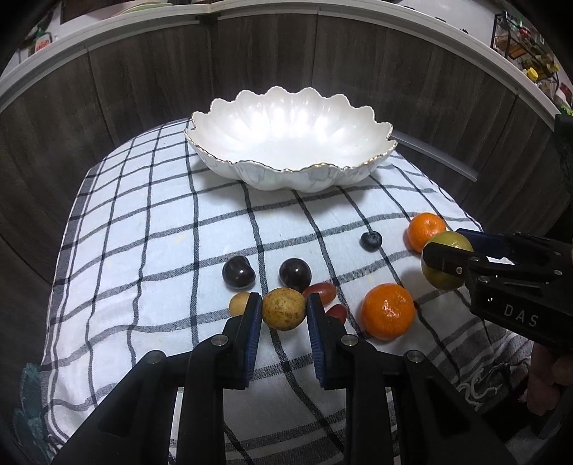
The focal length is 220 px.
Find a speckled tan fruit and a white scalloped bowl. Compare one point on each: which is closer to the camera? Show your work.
Speckled tan fruit: at (283, 304), depth ≈ 11.3 cm
White scalloped bowl: at (305, 141), depth ≈ 32.9 cm
Compare the depths: 11.3 < 32.9
Closer: speckled tan fruit
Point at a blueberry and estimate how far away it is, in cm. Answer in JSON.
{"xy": [371, 241], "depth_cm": 20.4}
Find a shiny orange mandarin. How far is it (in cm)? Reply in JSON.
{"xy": [386, 315], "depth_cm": 13.9}
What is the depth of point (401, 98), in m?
0.44
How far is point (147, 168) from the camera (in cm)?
28.6
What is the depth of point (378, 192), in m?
0.27
